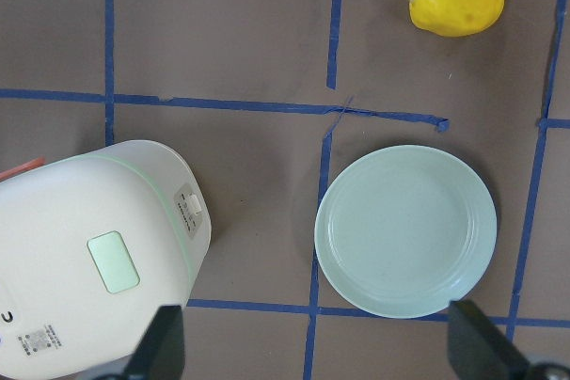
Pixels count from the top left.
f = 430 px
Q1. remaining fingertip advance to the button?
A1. Estimated 6.3 inches.

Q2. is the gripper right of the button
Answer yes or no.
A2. Yes

